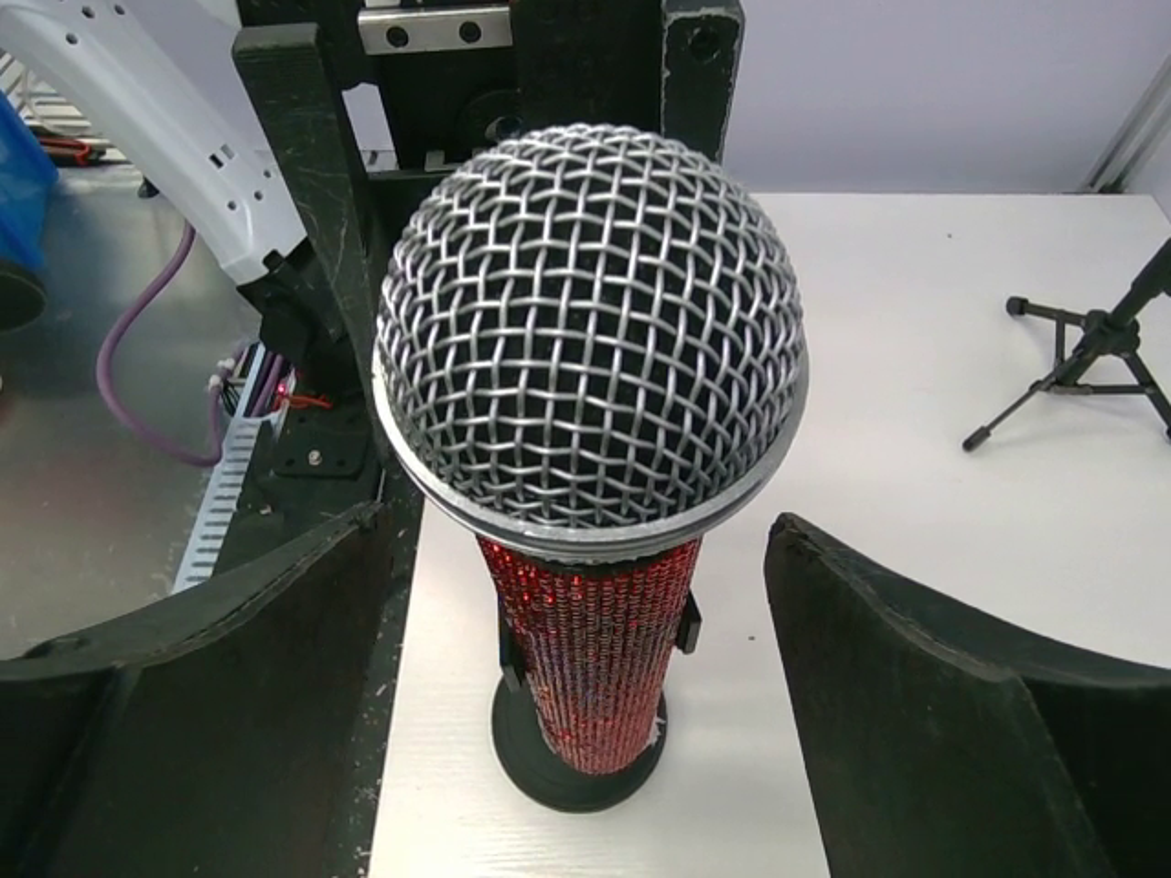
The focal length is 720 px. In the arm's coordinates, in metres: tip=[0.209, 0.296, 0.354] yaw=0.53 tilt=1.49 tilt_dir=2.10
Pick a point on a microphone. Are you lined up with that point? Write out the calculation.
Microphone: at (612, 361)
Spot straight below the gripper: (573, 790)
Offset right in the image: about 0.004 m
Offset up in the image: about -0.023 m, after correcting for the viewing angle (in raw pixels, the point is above the landing spot)
Image right, in the arm's axes = (cos(yaw), sin(yaw)) = (cos(0.53), sin(0.53)) = (0.863, 0.506)
Image up, in the arm's axes = (-sin(yaw), cos(yaw)) = (-0.506, 0.863)
Move = offset right * image right + offset up * image up = 0.004 * (0.863, 0.506) + (-0.023) * (-0.506, 0.863) = (0.015, -0.018) m
New position = tip + move = (0.209, 0.296) + (0.015, -0.018) = (0.224, 0.278) m
Distance to move = sqrt(0.015^2 + (-0.018)^2) = 0.023 m
Lined up (within 0.02 m)? 0.023 >= 0.02, so no
